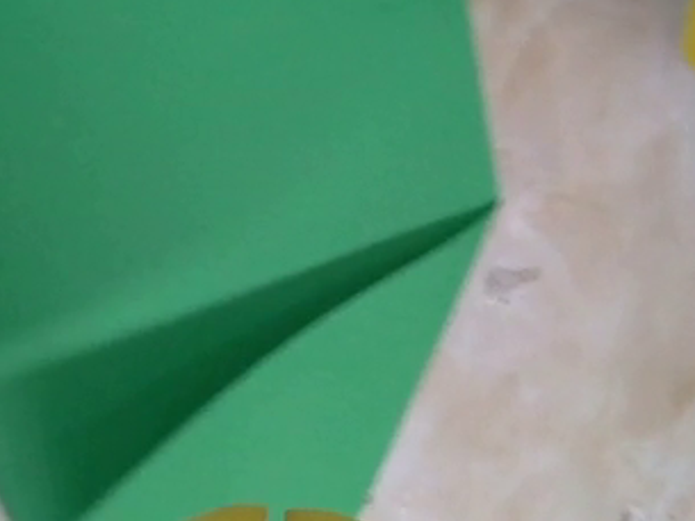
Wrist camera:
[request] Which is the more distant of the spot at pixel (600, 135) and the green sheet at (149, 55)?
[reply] That would be the spot at pixel (600, 135).
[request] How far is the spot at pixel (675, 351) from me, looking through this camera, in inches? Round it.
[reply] Close to 8 in.
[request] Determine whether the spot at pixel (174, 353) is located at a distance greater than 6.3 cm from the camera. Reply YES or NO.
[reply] YES
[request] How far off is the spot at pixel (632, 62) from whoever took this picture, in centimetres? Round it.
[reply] That's 19 cm.
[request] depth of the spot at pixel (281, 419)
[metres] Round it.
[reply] 0.15 m from the camera.
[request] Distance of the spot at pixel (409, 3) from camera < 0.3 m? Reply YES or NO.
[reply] YES
